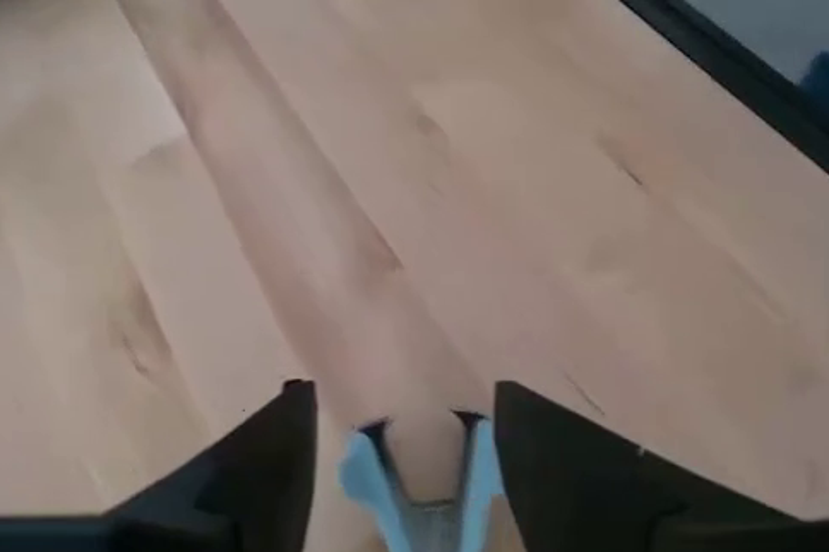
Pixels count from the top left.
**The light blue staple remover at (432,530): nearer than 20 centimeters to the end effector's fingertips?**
yep

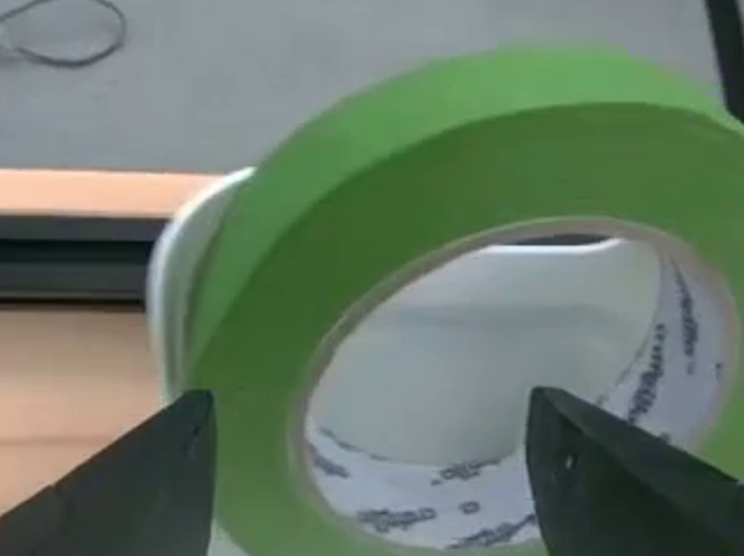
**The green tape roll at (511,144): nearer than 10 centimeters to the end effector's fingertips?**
yep

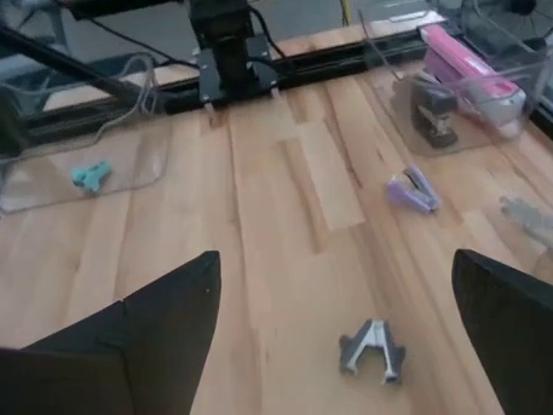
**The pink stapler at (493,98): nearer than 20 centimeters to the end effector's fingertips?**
nope

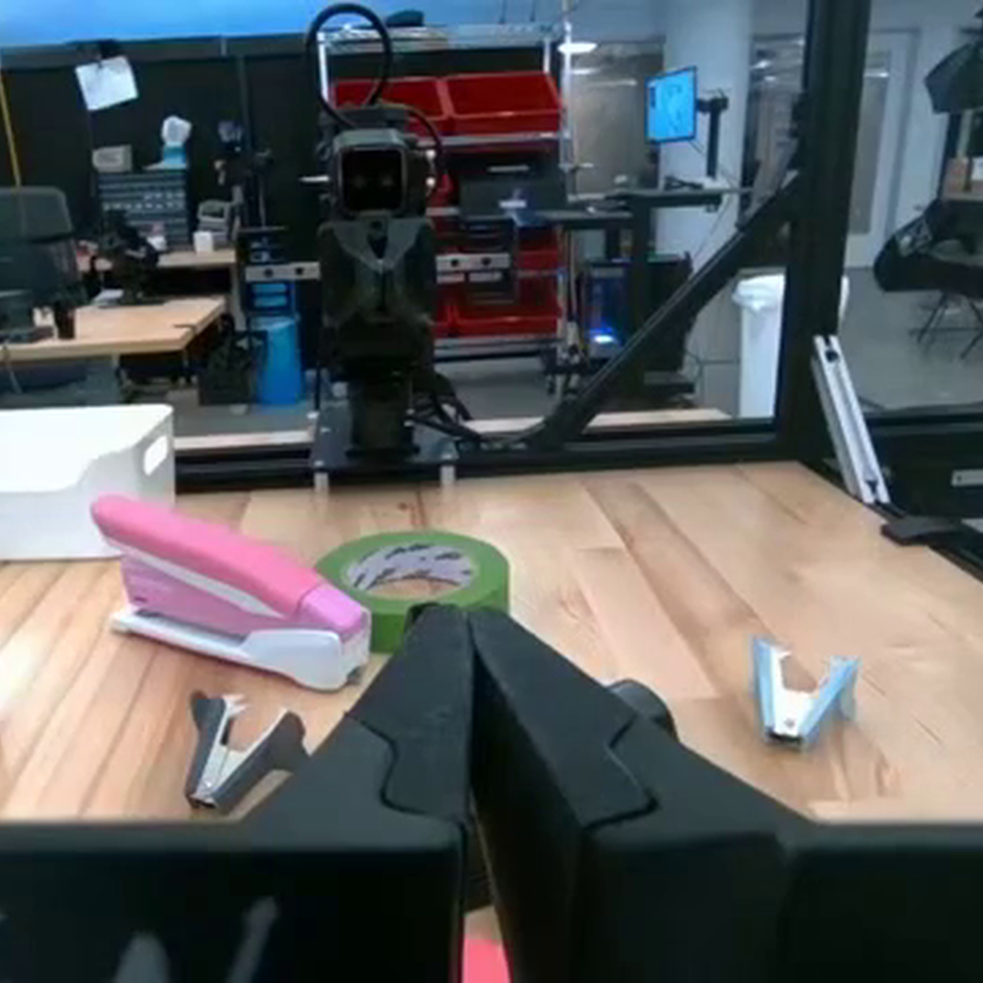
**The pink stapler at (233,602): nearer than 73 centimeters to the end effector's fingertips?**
yep

